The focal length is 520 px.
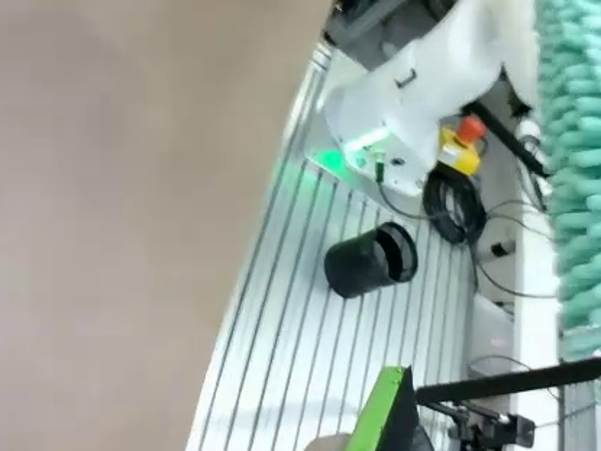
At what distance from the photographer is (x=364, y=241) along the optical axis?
570 mm

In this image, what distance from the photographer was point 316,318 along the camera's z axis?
57.1 cm

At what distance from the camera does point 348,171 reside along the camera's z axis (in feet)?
2.071

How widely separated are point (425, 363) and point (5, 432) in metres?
0.540

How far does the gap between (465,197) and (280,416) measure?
1.601 ft

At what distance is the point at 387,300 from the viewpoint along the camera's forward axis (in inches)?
25.80

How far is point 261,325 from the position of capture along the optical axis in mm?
521

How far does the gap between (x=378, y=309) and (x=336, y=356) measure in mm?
95

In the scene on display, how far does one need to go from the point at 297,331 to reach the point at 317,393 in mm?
73

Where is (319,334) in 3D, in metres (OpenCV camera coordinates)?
(0.020, 0.120, 0.568)

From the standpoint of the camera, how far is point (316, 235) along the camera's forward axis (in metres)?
0.588

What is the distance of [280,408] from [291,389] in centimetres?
2.4

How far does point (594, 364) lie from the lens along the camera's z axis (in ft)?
1.206

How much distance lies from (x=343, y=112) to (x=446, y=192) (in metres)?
0.260

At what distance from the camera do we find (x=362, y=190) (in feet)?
2.127

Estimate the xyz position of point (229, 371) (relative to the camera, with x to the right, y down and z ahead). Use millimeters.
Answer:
(-69, 139, 483)

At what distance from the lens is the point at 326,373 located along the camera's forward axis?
1.843 feet

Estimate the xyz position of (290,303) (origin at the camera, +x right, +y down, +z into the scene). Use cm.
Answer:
(-1.1, 8.3, 55.0)
